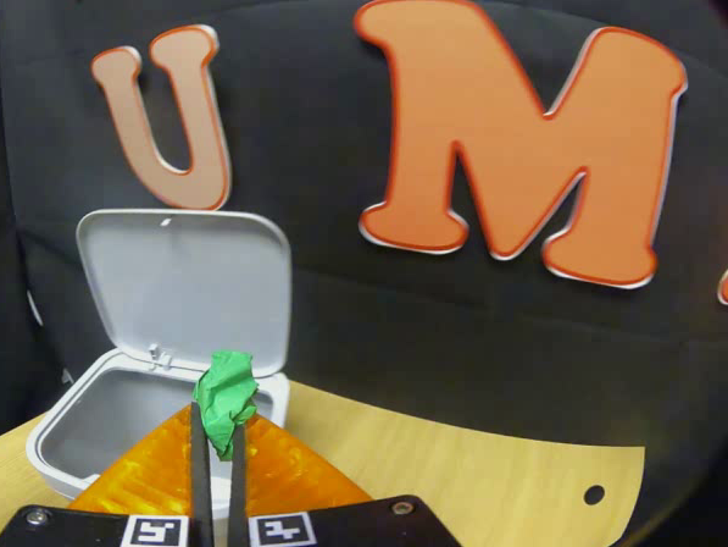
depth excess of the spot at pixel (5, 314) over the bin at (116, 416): 27.4 centimeters
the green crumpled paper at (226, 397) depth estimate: 13.0 centimeters
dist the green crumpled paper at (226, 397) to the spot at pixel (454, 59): 38.8 centimeters
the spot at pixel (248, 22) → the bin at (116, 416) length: 56.0 centimeters
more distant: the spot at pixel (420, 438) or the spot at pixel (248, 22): The spot at pixel (420, 438)
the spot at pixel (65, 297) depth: 69.3 centimeters
